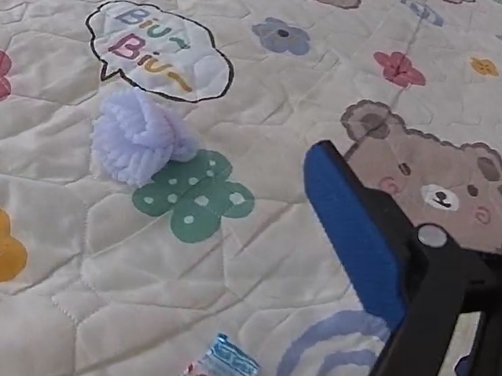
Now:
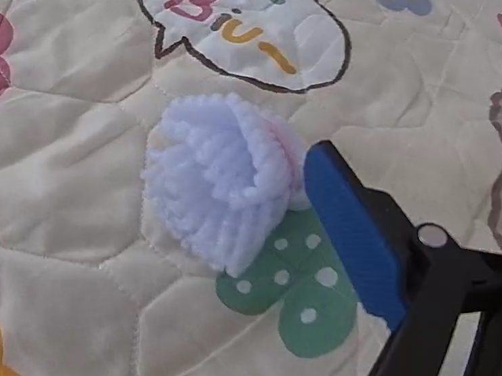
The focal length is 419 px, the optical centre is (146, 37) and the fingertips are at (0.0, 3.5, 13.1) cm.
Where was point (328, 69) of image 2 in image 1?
[216, 89]
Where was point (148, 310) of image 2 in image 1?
[93, 209]
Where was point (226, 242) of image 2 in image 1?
[133, 166]
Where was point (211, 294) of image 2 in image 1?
[129, 202]
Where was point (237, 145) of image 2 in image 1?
[139, 115]
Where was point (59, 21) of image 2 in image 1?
[40, 57]
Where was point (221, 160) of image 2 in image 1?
[129, 120]
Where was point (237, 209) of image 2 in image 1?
[138, 146]
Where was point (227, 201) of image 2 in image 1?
[132, 140]
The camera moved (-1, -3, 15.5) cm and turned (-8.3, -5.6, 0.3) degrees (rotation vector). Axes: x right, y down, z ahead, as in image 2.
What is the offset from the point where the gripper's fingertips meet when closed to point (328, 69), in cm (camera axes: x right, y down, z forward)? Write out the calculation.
Match in image 1: (216, 89)
Lens distortion: too large to triangulate
Depth ≈ 25.6 cm
Right of the camera ≈ 12.0 cm
Down from the camera ≈ 2.1 cm
Offset = (right, down, depth) - fingertips = (12.0, 2.1, 25.6) - (0.0, 3.5, 13.1) = (12.0, -1.4, 12.5) cm
Between the fingers? no
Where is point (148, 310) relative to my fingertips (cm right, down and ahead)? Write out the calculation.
Match in image 1: (93, 209)
Lens distortion: too large to triangulate
Depth ≈ 14.3 cm
Right of the camera ≈ 0.1 cm
Down from the camera ≈ 11.1 cm
Offset = (right, down, depth) - fingertips = (0.1, 11.1, 14.3) - (0.0, 3.5, 13.1) = (0.1, 7.6, 1.2) cm
Between the fingers? no
